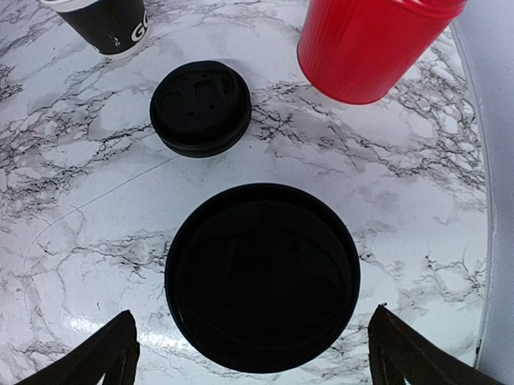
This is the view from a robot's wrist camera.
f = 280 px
**After mirroring the image top-to-bottom, on which side of the gripper, right or left, would the red cup near (359, 44) sit?
A) right B) left**
A

**Assuming they are the same real size, which would fill more of this camera's frame, the red cup near (359, 44) or the black lid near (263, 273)?
A) the black lid B) the red cup**
A

**If you ran a tape measure from the lens to each object, which of the black coffee cup near (113, 26) or the black lid would give the smaller reading?
A) the black lid B) the black coffee cup**
A

**If the photo is rotated 90 degrees clockwise, which ends up farther left: the black lid or the red cup near (359, 44)?
A) the black lid B) the red cup**
A

**Suppose the red cup near (359, 44) leans over sideways onto the black coffee cup near (113, 26). Which side of the red cup near (359, 44) should be propped, right or left, camera's view?
A) right B) left**
B

**Of the black lid or the black coffee cup near (113, 26), which would a left-moving sweep hit last?
A) the black coffee cup B) the black lid**
A

